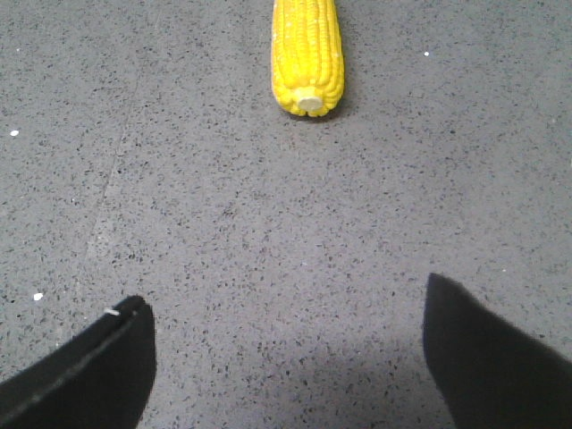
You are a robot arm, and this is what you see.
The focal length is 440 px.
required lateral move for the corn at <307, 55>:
right
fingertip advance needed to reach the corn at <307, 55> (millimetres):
214
